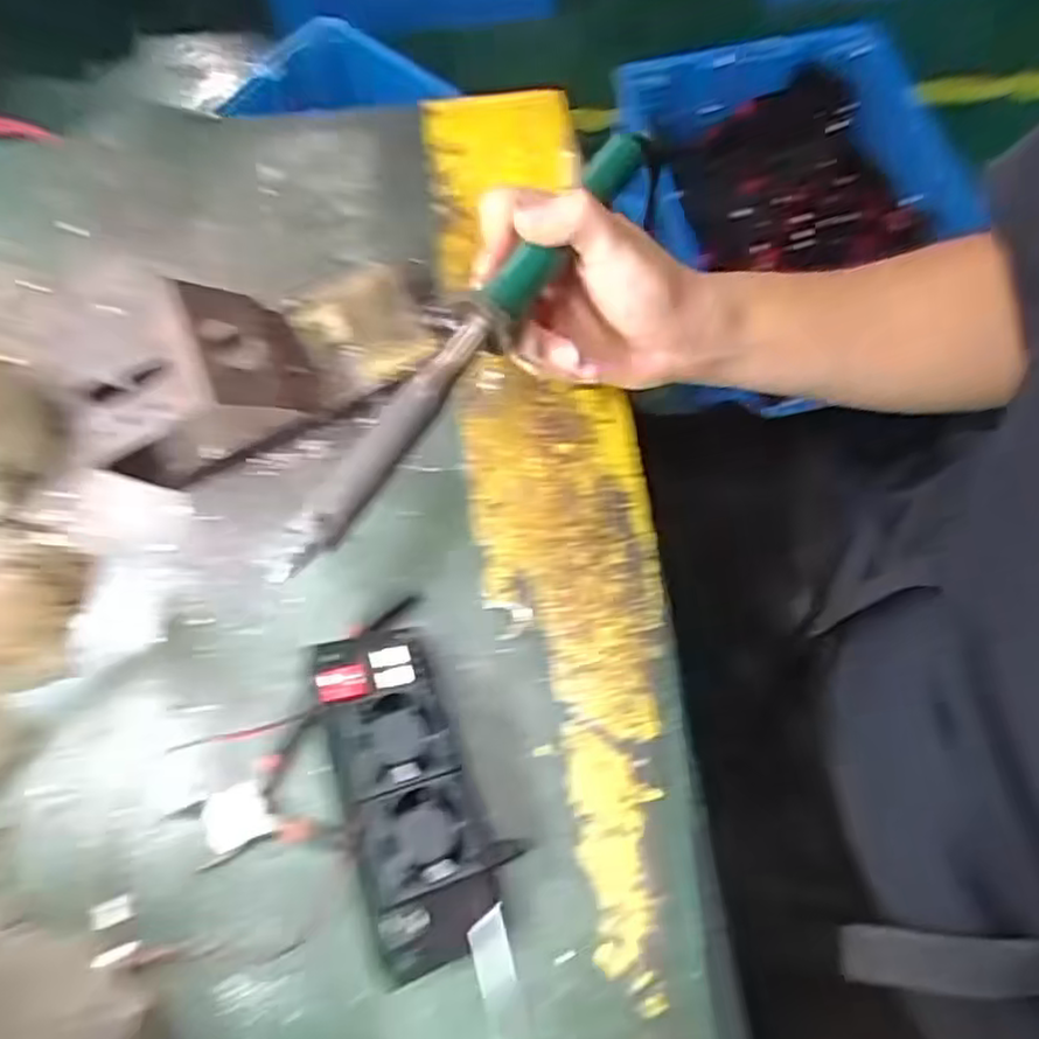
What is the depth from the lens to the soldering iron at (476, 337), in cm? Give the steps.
Edge pixels: (639, 133), (275, 578)
Actual size across the view: about 25.2 cm
Apparent size = sqrt((639 - 275)^2 + (578 - 133)^2) = 575 px
Focal length: about 790 px
Depth = focal length * actual size / apparent size = 790 * 25.2 / 575 = 34.6 cm
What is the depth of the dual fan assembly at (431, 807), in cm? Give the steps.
Edge pixels: (383, 633), (460, 959)
Actual size across the view: about 14.7 cm
Apparent size = sqrt((460 - 383)^2 + (959 - 633)^2) = 335 px
Depth = focal length * actual size / apparent size = 790 * 14.7 / 335 = 34.7 cm
